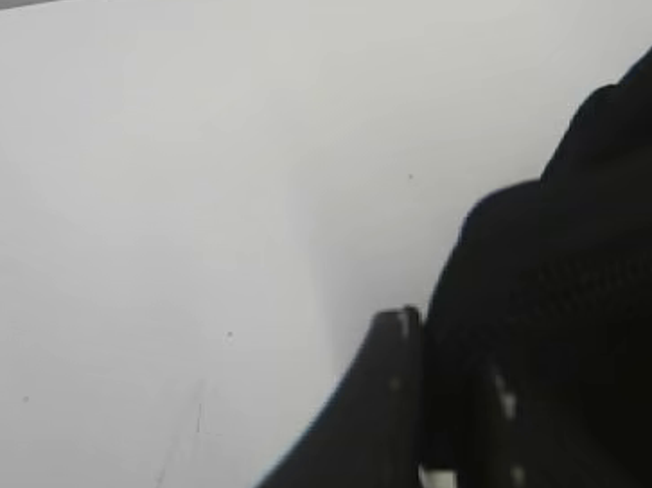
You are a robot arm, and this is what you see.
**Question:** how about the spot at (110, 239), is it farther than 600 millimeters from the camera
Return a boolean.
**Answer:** False

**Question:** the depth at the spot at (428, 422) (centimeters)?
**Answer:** Approximately 9.6 centimeters

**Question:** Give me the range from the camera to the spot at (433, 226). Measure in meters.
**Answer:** Approximately 0.359 meters

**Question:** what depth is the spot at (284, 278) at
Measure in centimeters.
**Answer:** Approximately 34.0 centimeters

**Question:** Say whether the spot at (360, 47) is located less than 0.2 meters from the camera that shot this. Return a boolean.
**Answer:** False

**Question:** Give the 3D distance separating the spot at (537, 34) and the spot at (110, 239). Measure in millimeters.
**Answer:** Approximately 233 millimeters

